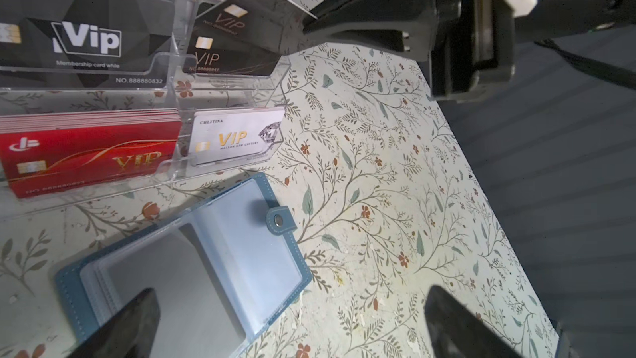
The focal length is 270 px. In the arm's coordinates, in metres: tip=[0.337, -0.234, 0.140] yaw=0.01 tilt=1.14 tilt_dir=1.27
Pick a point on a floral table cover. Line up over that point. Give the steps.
Floral table cover: pixel (384, 157)
Going straight down, the gripper lands at: (188, 321)
Gap right in the image ≈ 0.260 m
Gap up in the image ≈ 0.205 m
Image right, in the arm's axes = (cos(yaw), sin(yaw)) = (cos(0.01), sin(0.01)) = (1.000, 0.010)
Image up, in the arm's axes = (-sin(yaw), cos(yaw)) = (-0.010, 1.000)
Move = gap right · image right + gap up · image up = 0.260 · (1.000, 0.010) + 0.205 · (-0.010, 1.000) = (0.258, 0.208) m
Goal = tip + move = (0.337, -0.234) + (0.258, 0.208) = (0.595, -0.026) m
Distance to move = √(0.258² + 0.208²) = 0.331 m
Lined up to begin with (within 0.02 m)? 0.331 ≥ 0.02, so no
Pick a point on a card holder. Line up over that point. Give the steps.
Card holder: pixel (283, 224)
Going straight down, the gripper lands at: (188, 321)
Gap right in the image ≈ 0.063 m
Gap up in the image ≈ 0.067 m
Image right, in the arm's axes = (cos(yaw), sin(yaw)) = (cos(0.01), sin(0.01)) = (1.000, 0.010)
Image up, in the arm's axes = (-sin(yaw), cos(yaw)) = (-0.010, 1.000)
Move = gap right · image right + gap up · image up = 0.063 · (1.000, 0.010) + 0.067 · (-0.010, 1.000) = (0.062, 0.068) m
Goal = tip + move = (0.337, -0.234) + (0.062, 0.068) = (0.399, -0.166) m
Distance to move = √(0.062² + 0.068²) = 0.092 m
Lined up to begin with (within 0.02 m)? 0.092 ≥ 0.02, so no
